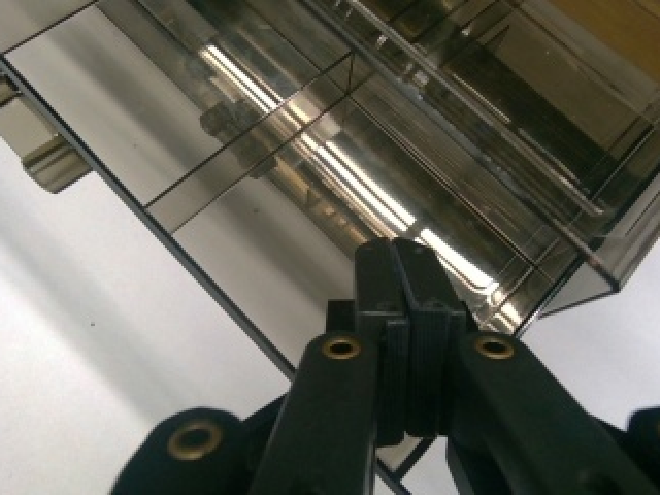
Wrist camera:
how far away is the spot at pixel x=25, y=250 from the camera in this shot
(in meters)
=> 0.178 meters
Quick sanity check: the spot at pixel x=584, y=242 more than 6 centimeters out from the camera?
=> yes
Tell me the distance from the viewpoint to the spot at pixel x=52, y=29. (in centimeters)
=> 21.0 centimeters
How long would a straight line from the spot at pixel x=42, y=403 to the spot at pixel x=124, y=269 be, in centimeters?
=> 5.4 centimeters
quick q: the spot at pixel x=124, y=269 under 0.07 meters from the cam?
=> no
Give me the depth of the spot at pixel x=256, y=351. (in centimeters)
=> 17.3 centimeters
